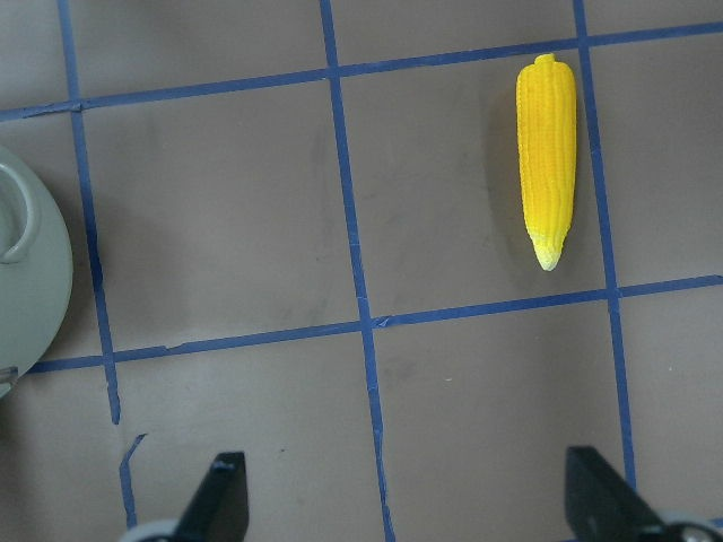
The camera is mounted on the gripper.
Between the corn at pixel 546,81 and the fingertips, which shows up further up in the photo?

the corn at pixel 546,81

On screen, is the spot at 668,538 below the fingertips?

yep

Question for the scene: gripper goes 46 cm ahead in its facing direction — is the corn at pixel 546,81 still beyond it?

nope

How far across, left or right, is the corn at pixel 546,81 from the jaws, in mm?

140 mm right

